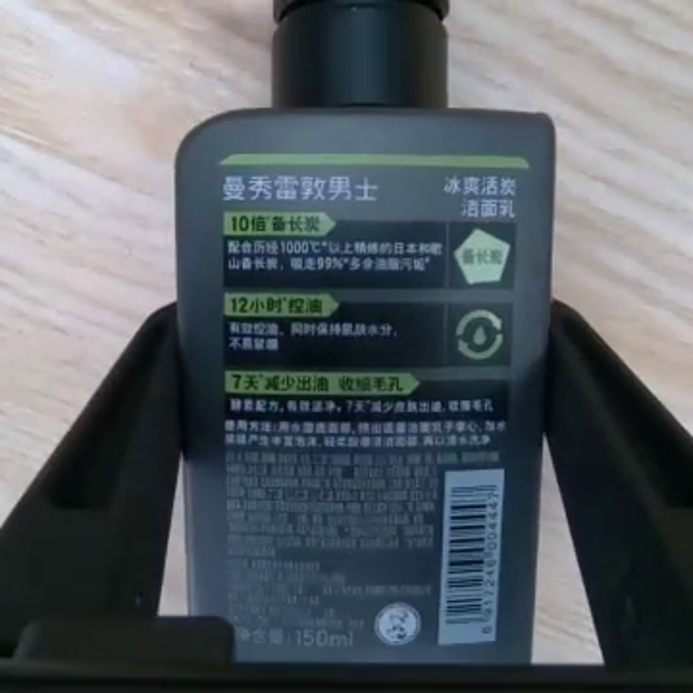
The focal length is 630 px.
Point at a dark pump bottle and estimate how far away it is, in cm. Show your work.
Position in the image: (368, 193)
Edges: (179, 332), (545, 332)
Apparent size = 545 - 179 = 366 px
Actual size ≈ 6.4 cm
Depth = focal length × actual size / apparent size = 630 × 6.4 / 366 = 11.0 cm
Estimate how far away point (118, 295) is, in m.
0.151
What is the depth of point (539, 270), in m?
0.107
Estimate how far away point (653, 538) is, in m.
0.076
